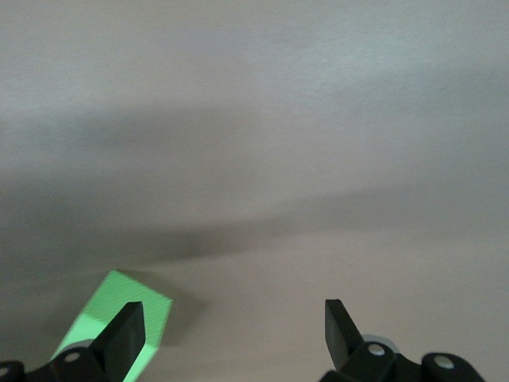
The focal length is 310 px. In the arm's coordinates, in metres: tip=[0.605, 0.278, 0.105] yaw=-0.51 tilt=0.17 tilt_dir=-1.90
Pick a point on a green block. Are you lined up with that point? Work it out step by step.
Green block: pixel (119, 290)
Going straight down, the gripper lands at: (238, 223)
Error right in the image: about -0.105 m
Error up in the image: about -0.053 m
Image right, in the arm's axes = (cos(yaw), sin(yaw)) = (cos(-0.51), sin(-0.51)) = (0.873, -0.488)
Image up, in the arm's axes = (-sin(yaw), cos(yaw)) = (0.488, 0.873)
Move = error right * image right + error up * image up = -0.105 * (0.873, -0.488) + (-0.053) * (0.488, 0.873) = (-0.118, 0.005) m
New position = tip + move = (0.605, 0.278) + (-0.118, 0.005) = (0.487, 0.283) m
Length of the move = sqrt((-0.118)^2 + 0.005^2) = 0.118 m
Lined up (within 0.02 m)? 0.118 >= 0.02, so no
